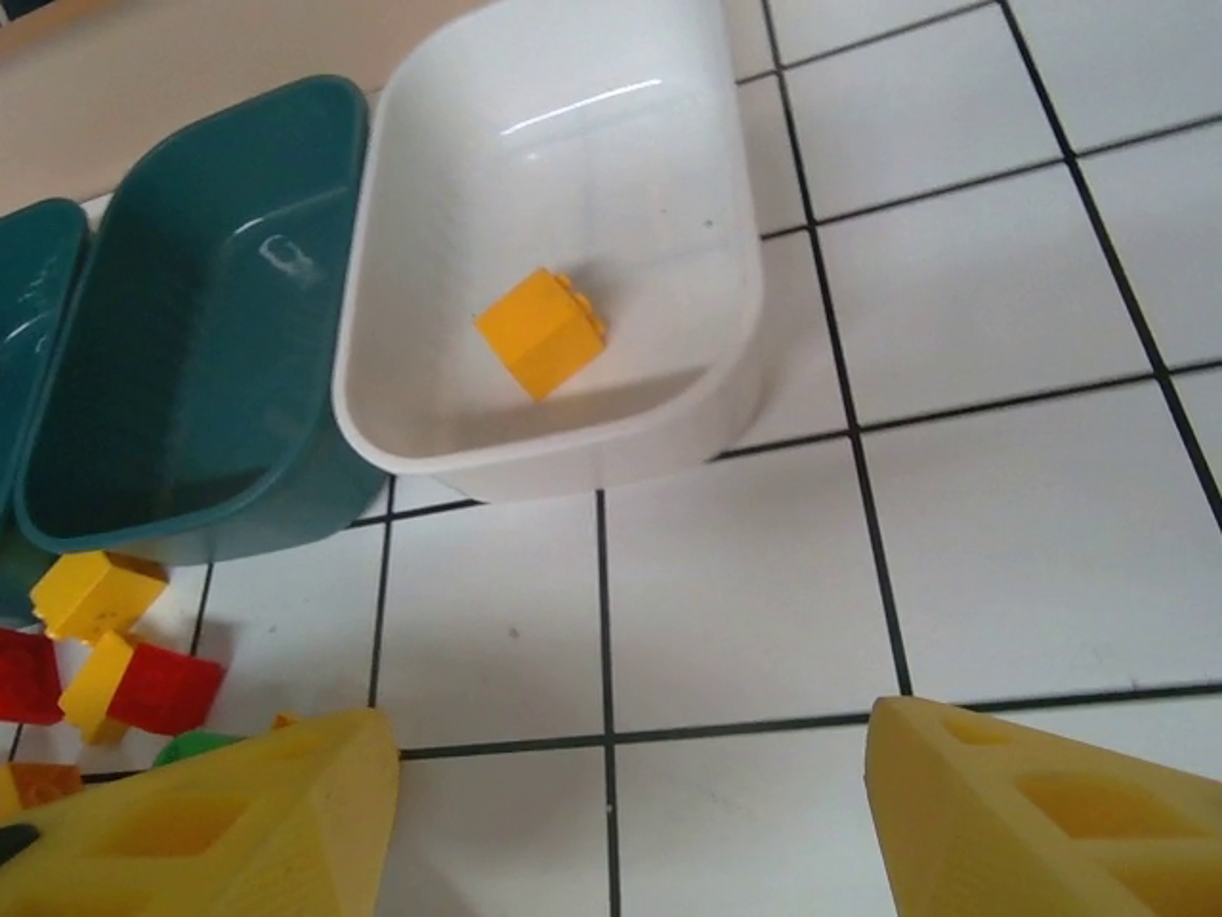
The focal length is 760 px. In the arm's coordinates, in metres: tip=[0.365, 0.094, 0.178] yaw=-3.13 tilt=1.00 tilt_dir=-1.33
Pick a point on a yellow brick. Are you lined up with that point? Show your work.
Yellow brick: pixel (545, 333)
Where the gripper would land if lowered vertically: (806, 822)
Offset right in the image ≈ -0.074 m
Offset up in the image ≈ 0.178 m
Image right, in the arm's axes = (cos(yaw), sin(yaw)) = (cos(-3.13), sin(-3.13)) = (-1.000, -0.012)
Image up, in the arm's axes = (-sin(yaw), cos(yaw)) = (0.012, -1.000)
Move = offset right × image right + offset up × image up = -0.074 × (-1.000, -0.012) + 0.178 × (0.012, -1.000) = (0.076, -0.177) m
Goal = tip + move = (0.365, 0.094) + (0.076, -0.177) = (0.441, -0.083) m
Distance to move = √(0.076² + (-0.177)²) = 0.193 m
Lined up (within 0.02 m)? 0.193 ≥ 0.02, so no
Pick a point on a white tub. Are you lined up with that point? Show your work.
White tub: pixel (558, 134)
Where the gripper would land if lowered vertically: (806, 822)
Offset right in the image ≈ -0.080 m
Offset up in the image ≈ 0.324 m
Image right, in the arm's axes = (cos(yaw), sin(yaw)) = (cos(-3.13), sin(-3.13)) = (-1.000, -0.012)
Image up, in the arm's axes = (-sin(yaw), cos(yaw)) = (0.012, -1.000)
Move = offset right × image right + offset up × image up = -0.080 × (-1.000, -0.012) + 0.324 × (0.012, -1.000) = (0.084, -0.323) m
Goal = tip + move = (0.365, 0.094) + (0.084, -0.323) = (0.449, -0.229) m
Distance to move = √(0.084² + (-0.323)²) = 0.334 m
Lined up (within 0.02 m)? 0.334 ≥ 0.02, so no
